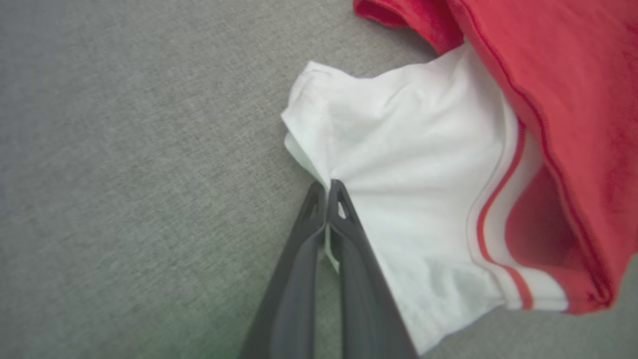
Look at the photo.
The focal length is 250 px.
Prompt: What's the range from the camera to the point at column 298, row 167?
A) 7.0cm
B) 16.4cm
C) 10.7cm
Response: C

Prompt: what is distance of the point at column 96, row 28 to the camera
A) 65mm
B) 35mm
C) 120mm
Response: C

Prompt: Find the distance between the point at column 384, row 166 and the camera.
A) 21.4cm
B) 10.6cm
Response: B

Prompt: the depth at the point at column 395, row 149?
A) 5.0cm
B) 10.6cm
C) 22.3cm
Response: B

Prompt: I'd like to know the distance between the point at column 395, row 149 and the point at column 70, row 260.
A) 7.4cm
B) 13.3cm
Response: B

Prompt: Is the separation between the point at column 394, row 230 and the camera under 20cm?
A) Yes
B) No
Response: A

